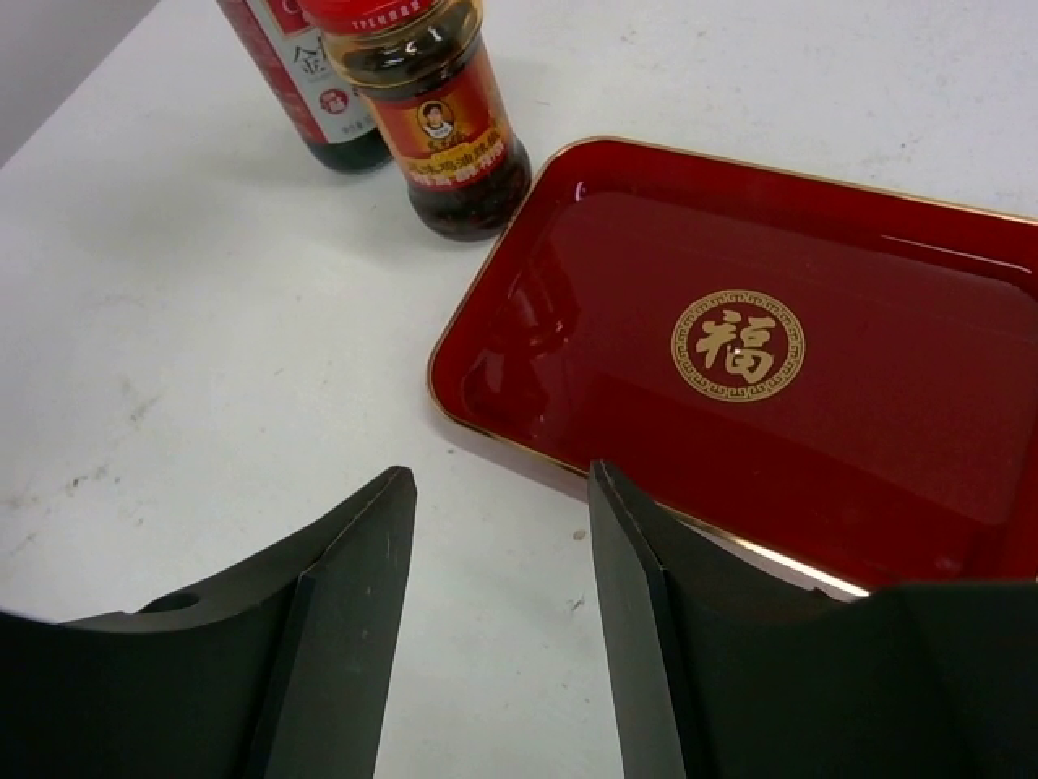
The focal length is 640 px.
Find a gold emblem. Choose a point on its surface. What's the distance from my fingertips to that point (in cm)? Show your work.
Where the fingertips would meet: pixel (500, 478), depth ≈ 14.9 cm
Gold emblem: pixel (737, 344), depth ≈ 27.6 cm
Ahead = object depth − fingertip depth = 27.6 − 14.9 = 12.7 cm
Right of the fingertips ≈ 9.8 cm
Down from the fingertips ≈ -4.1 cm
Distance = √(ahead² + right² + down²) = √(12.7² + 9.8² + (-4.1)²) = 16.6 cm
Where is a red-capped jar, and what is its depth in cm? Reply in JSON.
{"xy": [412, 55], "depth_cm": 24.0}
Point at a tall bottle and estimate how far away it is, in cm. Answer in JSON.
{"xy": [321, 104], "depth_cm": 32.9}
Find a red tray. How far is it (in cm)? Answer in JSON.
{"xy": [798, 352], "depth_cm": 26.8}
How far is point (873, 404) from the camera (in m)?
0.25
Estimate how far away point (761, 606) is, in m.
0.07
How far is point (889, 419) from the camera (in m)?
0.25
